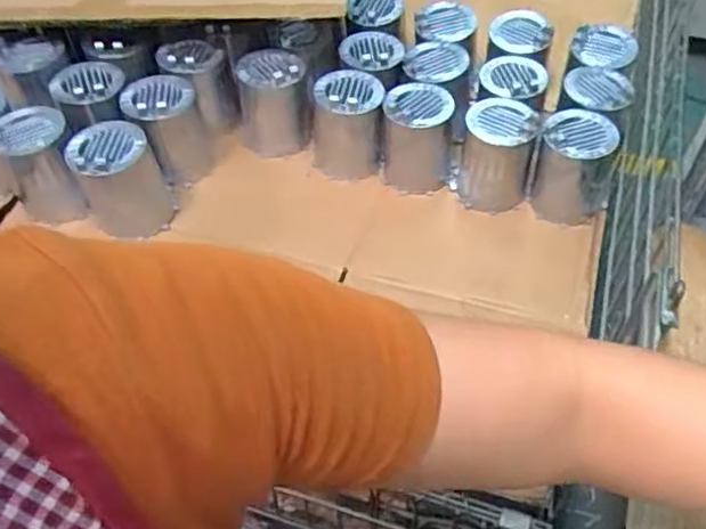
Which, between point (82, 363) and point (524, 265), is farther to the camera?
point (524, 265)

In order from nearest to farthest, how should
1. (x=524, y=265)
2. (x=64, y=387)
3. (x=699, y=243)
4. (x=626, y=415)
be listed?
(x=64, y=387) → (x=626, y=415) → (x=699, y=243) → (x=524, y=265)

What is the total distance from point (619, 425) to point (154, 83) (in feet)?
2.325

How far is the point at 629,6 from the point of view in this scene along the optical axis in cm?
116.0

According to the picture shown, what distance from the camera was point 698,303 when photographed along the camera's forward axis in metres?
0.572

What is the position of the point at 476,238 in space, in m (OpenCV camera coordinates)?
(0.160, -0.033, 0.868)

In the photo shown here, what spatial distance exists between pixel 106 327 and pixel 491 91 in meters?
0.718

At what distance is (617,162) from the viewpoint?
770 millimetres

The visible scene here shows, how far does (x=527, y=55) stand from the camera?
34.88 inches

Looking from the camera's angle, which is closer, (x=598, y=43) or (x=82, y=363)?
(x=82, y=363)

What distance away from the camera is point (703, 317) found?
571 millimetres

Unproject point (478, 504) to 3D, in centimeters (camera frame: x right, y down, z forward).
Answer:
(14.8, 28.2, 78.8)

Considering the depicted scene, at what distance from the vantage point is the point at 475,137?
792 mm

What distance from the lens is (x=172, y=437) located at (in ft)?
0.727

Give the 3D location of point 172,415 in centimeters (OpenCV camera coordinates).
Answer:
(-5.7, 4.8, 22.1)

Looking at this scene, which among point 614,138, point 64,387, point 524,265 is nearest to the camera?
point 64,387

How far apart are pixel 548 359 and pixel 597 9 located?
1047mm

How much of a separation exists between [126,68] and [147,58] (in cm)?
3.1

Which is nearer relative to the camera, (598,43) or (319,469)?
(319,469)

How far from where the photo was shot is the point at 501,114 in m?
0.810

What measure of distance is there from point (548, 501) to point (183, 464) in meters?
0.621

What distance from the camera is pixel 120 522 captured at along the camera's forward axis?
8.78 inches

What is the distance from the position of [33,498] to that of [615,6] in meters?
1.228
